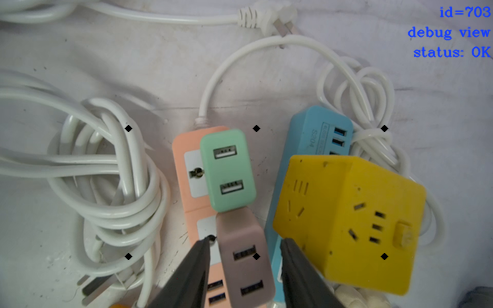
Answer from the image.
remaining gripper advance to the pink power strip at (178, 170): 2 inches
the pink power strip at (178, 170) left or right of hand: left
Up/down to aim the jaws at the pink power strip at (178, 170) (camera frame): up
